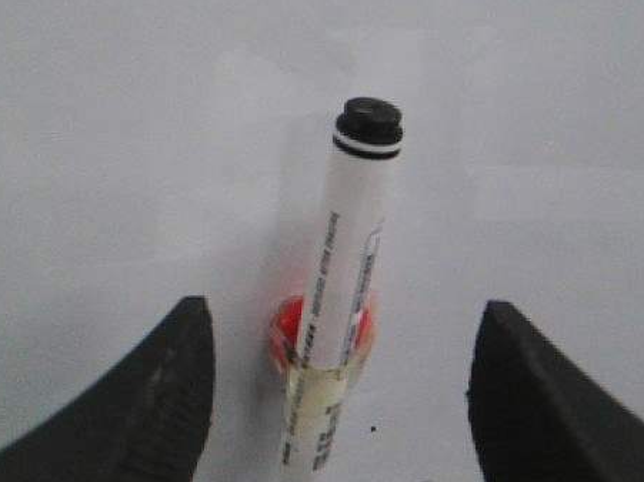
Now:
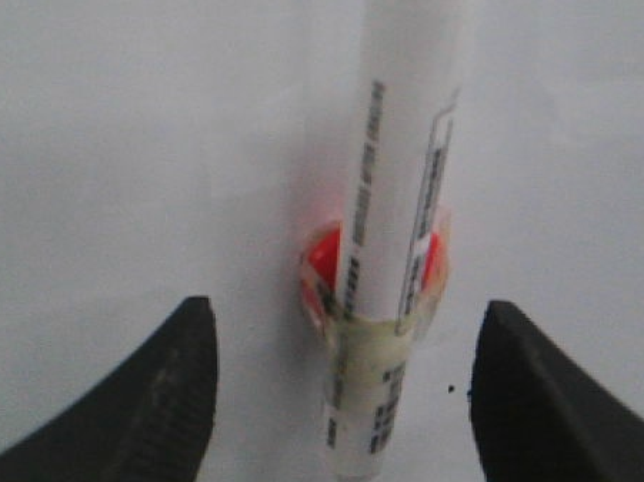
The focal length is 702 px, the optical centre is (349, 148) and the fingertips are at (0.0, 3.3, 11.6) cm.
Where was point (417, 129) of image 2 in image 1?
[357, 242]
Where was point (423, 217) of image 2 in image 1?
[358, 298]
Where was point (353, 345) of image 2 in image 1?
[307, 387]
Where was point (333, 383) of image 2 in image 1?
[290, 415]
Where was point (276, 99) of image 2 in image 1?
[261, 210]
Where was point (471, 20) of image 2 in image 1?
[392, 179]
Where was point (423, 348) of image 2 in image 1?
[354, 393]
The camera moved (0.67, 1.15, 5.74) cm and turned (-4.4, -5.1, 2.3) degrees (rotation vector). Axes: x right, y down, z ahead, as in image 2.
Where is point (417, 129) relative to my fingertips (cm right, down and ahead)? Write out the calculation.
Same point in image 1: (357, 242)
Lens distortion: small
Without the rotation = (357, 242) rotated by (4.4, 5.1, -2.3) degrees = (422, 186)
Disparity in y = 186 − 129 = 57 px
Pixels from centre = 186 − 148 = 38 px
Depth = (focal length × move down − pixels from centre × move ahead) / disparity = (702 × 1.15 − 38 × 5.74) / 57 = (807.3 − 218.12) / 57 = 589.18 / 57 = 10.3 cm
Right of the camera = (x − centre x) × depth / focal length = (417 − 349) × 10.3 / 702 = 1.0 cm
Down from the camera = (y − centre y) × depth / focal length = (129 − 148) × 10.3 / 702 = -0.3 cm
Offset = (right, down, depth) − fingertips = (1.0, -0.3, 10.3) − (0.0, 3.3, 11.6) = (1.0, -3.6, -1.3) cm
Between the fingers? no
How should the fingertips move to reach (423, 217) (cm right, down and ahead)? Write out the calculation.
Same point in image 1: (358, 298)
Lens distortion: small
Without the rotation = (358, 298) rotated by (4.4, 5.1, -2.3) degrees = (425, 241)
Disparity in y = 241 − 217 = 24 px
Pixels from centre = 241 − 148 = 93 px
Depth = (focal length × move down − pixels from centre × move ahead) / disparity = (702 × 1.15 − 93 × 5.74) / 24 = (807.3 − 533.82) / 24 = 273.48 / 24 = 11.4 cm
Right of the camera = (x − centre x) × depth / focal length = (423 − 349) × 11.4 / 702 = 1.2 cm
Down from the camera = (y − centre y) × depth / focal length = (217 − 148) × 11.4 / 702 = 1.1 cm
Offset = (right, down, depth) − fingertips = (1.2, 1.1, 11.4) − (0.0, 3.3, 11.6) = (1.2, -2.2, -0.2) cm
Between the fingers? no
